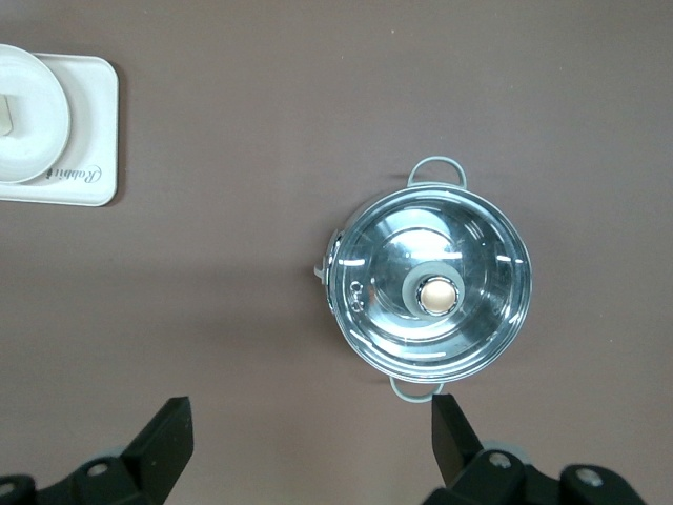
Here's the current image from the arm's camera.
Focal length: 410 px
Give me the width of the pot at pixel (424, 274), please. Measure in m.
~0.242 m
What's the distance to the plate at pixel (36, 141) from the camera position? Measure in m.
~0.617 m
